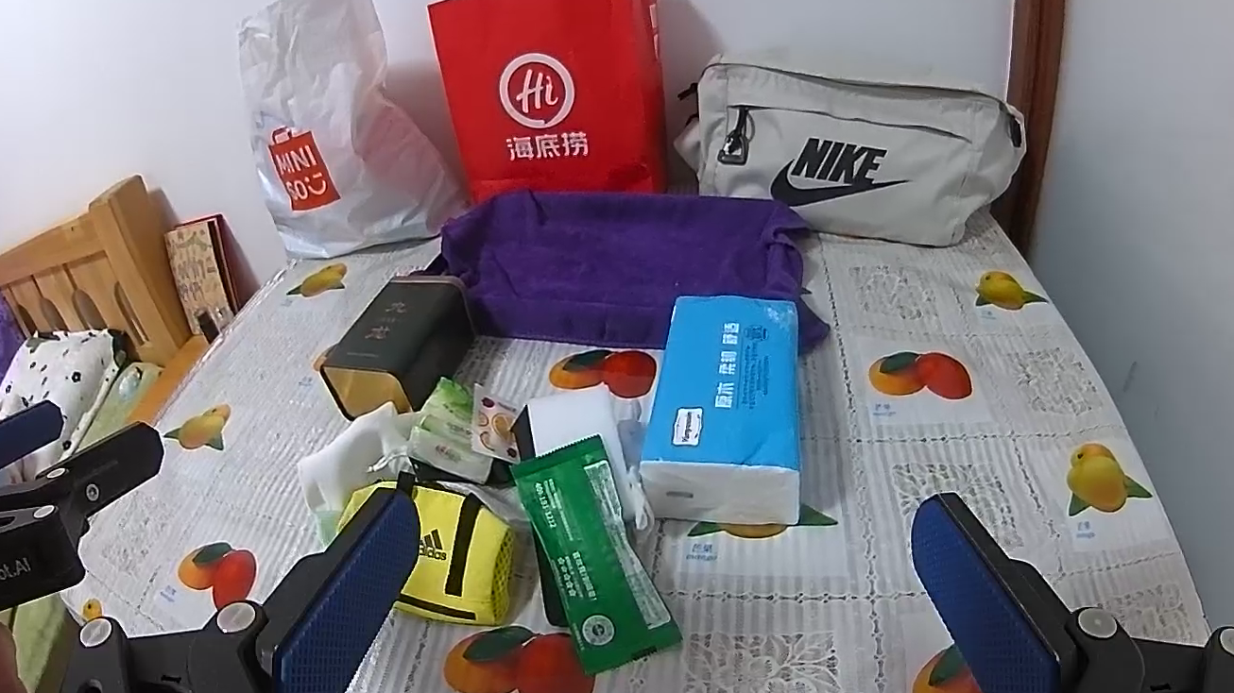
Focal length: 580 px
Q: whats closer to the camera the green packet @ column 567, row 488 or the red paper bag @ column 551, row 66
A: green packet
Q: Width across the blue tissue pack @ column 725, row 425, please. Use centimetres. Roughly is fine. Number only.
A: 8
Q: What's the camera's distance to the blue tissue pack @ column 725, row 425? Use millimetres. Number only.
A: 319
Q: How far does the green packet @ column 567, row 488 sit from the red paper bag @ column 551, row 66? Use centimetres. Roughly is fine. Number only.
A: 44
